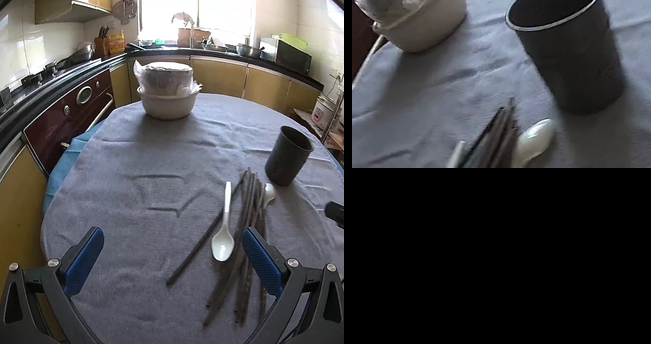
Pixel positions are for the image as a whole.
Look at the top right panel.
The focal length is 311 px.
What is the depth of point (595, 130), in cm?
26.5
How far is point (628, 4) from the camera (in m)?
0.359
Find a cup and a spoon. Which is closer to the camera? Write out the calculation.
Cup: at (573, 43), depth ≈ 21.8 cm
Spoon: at (535, 141), depth ≈ 27.2 cm
Depths: 21.8 < 27.2
Answer: cup
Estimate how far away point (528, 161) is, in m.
0.271
